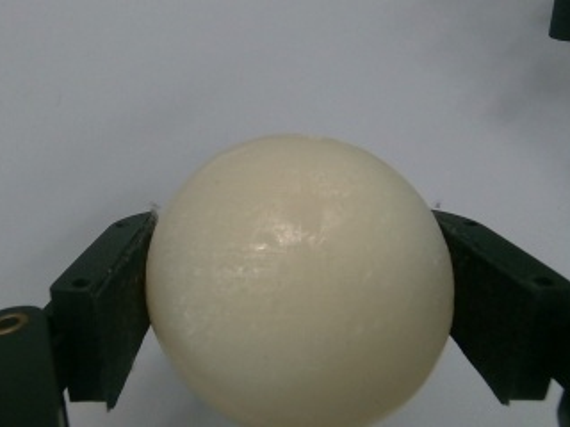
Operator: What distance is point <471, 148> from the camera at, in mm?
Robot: 207 millimeters
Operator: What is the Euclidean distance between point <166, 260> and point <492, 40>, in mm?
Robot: 261 millimeters
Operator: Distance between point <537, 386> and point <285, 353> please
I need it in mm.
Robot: 46 millimeters
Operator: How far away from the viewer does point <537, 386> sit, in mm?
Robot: 73 millimeters
